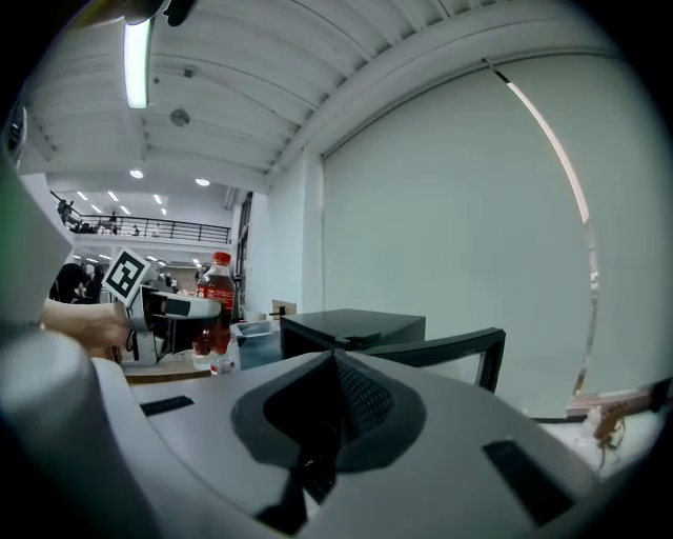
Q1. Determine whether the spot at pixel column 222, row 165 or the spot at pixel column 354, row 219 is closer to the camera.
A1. The spot at pixel column 354, row 219

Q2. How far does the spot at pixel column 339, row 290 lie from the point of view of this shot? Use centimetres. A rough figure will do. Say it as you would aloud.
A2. One hundred twenty-four centimetres

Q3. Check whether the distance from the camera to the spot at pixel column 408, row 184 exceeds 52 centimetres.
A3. Yes

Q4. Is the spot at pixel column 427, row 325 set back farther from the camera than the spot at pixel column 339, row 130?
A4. No

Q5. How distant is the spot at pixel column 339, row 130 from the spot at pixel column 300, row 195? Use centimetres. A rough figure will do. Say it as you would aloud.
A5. Seventy-two centimetres

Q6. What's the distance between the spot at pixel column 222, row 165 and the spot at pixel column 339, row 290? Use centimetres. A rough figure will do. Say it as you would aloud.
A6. Two hundred twenty-three centimetres

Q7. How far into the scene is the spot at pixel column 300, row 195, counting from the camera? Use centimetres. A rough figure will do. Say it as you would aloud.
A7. One hundred thirty-eight centimetres

